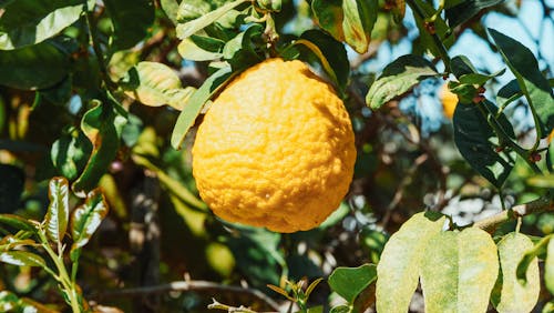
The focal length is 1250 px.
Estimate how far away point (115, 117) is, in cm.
85.9
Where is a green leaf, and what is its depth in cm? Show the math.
Location: (101, 141)
Edge pixels: (85, 193), (111, 101)
Apparent size = √((111 - 85)² + (193 - 101)²) = 96 px
Real size ≈ 6.5 cm
Distance from the camera = focal length × real size / apparent size = 1250 × 6.5 / 96 = 84.6 cm
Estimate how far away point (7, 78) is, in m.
0.885
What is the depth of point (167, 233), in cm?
113.2
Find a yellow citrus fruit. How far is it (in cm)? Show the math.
Location: (275, 148)
Edge pixels: (255, 225), (299, 61)
Apparent size = √((299 - 255)² + (225 - 61)²) = 170 px
Real size ≈ 10.0 cm
Distance from the camera = focal length × real size / apparent size = 1250 × 10.0 / 170 = 73.5 cm
